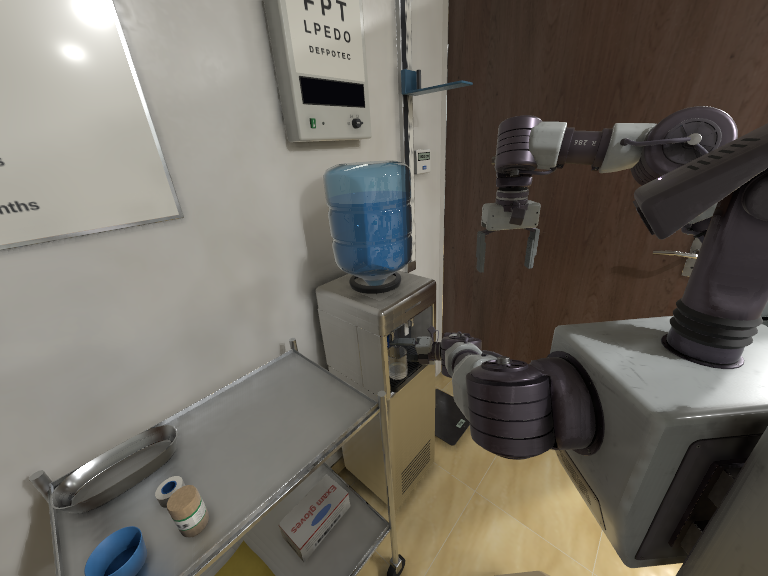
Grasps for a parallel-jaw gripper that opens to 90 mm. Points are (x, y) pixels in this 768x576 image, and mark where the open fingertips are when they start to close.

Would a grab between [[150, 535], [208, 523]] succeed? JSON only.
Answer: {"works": false, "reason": "slips"}

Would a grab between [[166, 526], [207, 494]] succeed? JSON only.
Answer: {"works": true}

